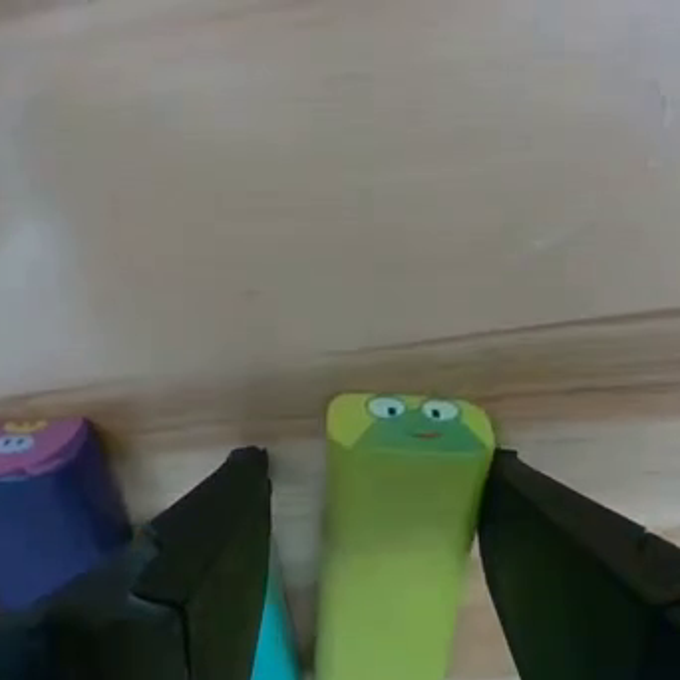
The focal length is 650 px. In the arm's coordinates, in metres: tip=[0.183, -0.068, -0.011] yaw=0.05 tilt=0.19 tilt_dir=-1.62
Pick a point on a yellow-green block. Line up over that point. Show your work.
Yellow-green block: at (400, 506)
Going straight down, the gripper lands at: (375, 476)
Gap right in the image: about 0.003 m
Gap up in the image: about 0.005 m (measured parallel to the ground, though from here the point appears below the landing spot)
Image right, in the arm's axes = (cos(yaw), sin(yaw)) = (cos(0.05), sin(0.05)) = (0.999, 0.050)
Image up, in the arm's axes = (-sin(yaw), cos(yaw)) = (-0.050, 0.999)
Move = gap right * image right + gap up * image up = 0.003 * (0.999, 0.050) + 0.005 * (-0.050, 0.999) = (0.003, 0.005) m
New position = tip + move = (0.183, -0.068) + (0.003, 0.005) = (0.186, -0.063) m
Distance to move = sqrt(0.003^2 + 0.005^2) = 0.006 m
Lined up already (within 0.02 m)? 0.006 < 0.02, so yes
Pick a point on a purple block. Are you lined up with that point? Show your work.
Purple block: at (30, 496)
Going straight down, the gripper lands at: (375, 476)
Gap right in the image: about -0.055 m
Gap up in the image: about 0.004 m
Image right, in the arm's axes = (cos(yaw), sin(yaw)) = (cos(0.05), sin(0.05)) = (0.999, 0.050)
Image up, in the arm's axes = (-sin(yaw), cos(yaw)) = (-0.050, 0.999)
Move = gap right * image right + gap up * image up = -0.055 * (0.999, 0.050) + 0.004 * (-0.050, 0.999) = (-0.055, 0.001) m
New position = tip + move = (0.183, -0.068) + (-0.055, 0.001) = (0.128, -0.067) m
Distance to move = sqrt((-0.055)^2 + 0.001^2) = 0.055 m
Lined up (within 0.02 m)? 0.055 >= 0.02, so no
